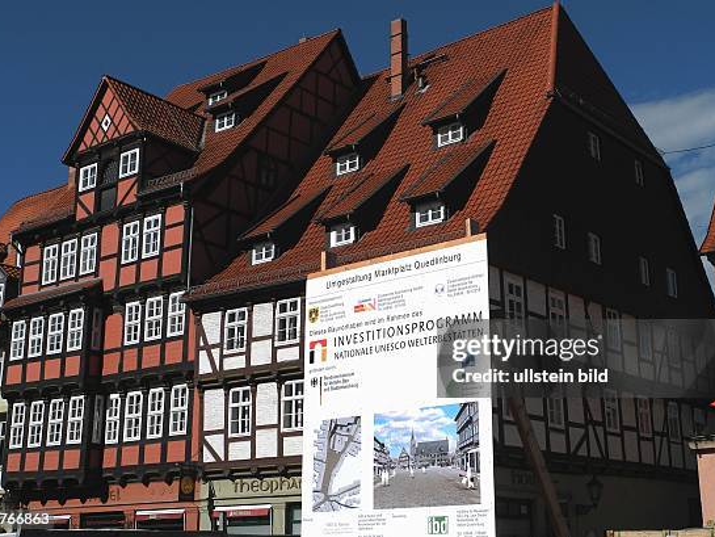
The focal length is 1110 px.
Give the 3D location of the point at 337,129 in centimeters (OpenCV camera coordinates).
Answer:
(-63, -447, 3554)

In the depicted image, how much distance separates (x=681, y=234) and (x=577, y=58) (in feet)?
22.5

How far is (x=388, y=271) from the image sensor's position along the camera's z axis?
26433 millimetres

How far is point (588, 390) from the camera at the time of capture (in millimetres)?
27682

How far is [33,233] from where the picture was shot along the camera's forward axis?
3588 centimetres

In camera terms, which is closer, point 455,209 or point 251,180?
point 455,209

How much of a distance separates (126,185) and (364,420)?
1204 cm

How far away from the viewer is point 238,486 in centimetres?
2868

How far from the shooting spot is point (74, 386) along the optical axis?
32649 millimetres

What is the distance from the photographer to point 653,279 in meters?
31.9

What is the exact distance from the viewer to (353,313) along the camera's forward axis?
88.1 ft

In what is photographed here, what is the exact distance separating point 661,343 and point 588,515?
658 centimetres

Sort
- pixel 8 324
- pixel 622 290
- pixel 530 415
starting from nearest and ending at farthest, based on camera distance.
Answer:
pixel 530 415
pixel 622 290
pixel 8 324

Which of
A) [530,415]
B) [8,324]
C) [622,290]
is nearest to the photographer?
[530,415]

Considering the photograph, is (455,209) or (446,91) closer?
(455,209)

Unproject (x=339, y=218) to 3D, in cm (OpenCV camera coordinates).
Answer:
(-48, -129, 2871)

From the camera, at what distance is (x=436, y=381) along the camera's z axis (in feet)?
81.3

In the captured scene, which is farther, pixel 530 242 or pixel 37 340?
pixel 37 340

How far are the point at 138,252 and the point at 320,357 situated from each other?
26.6 ft

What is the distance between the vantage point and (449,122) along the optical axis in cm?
2970

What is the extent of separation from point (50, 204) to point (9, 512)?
43.4 feet

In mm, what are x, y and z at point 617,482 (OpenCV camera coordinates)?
(6673, 5493, 28348)

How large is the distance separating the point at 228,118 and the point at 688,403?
16.5 metres
